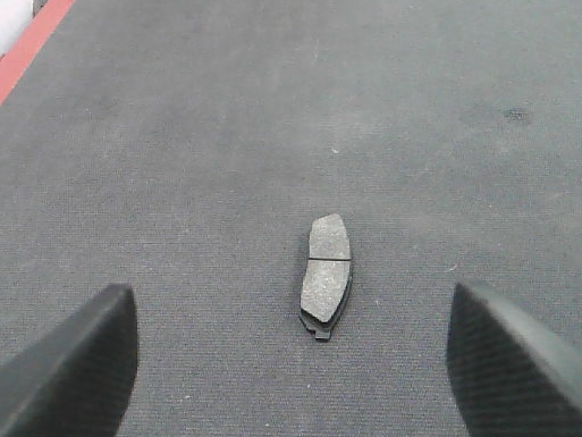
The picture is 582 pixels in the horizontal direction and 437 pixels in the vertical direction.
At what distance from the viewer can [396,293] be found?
422 millimetres

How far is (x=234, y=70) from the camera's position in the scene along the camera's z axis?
2.107ft

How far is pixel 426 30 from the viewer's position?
68.4 cm

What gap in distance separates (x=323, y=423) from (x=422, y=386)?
69mm

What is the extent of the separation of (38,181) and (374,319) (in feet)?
1.099

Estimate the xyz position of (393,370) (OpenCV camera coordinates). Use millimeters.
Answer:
(68, 101, 382)

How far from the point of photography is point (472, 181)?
1.627 feet

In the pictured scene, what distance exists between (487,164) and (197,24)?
42.4 cm

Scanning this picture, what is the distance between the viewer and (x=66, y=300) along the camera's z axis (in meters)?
0.433

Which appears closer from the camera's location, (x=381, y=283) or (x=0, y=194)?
(x=381, y=283)

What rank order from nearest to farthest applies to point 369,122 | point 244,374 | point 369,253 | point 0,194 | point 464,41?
point 244,374 < point 369,253 < point 0,194 < point 369,122 < point 464,41

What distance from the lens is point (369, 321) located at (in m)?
0.407

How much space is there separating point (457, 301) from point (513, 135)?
466mm

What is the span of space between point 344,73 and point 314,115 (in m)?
0.086

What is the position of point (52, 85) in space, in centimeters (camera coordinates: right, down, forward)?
(-27.2, -15.2, 63.7)

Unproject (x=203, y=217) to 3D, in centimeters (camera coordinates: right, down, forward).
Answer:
(-7.5, -0.1, 48.4)

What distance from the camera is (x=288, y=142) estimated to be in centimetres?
54.9

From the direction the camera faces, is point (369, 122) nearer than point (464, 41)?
Yes

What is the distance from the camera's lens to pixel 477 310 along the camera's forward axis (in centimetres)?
10.5

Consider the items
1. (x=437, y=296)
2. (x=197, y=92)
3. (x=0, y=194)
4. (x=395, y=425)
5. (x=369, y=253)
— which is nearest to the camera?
(x=395, y=425)

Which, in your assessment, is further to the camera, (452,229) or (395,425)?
(452,229)

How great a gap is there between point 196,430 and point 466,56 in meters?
0.495

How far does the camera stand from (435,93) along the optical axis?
1.936ft
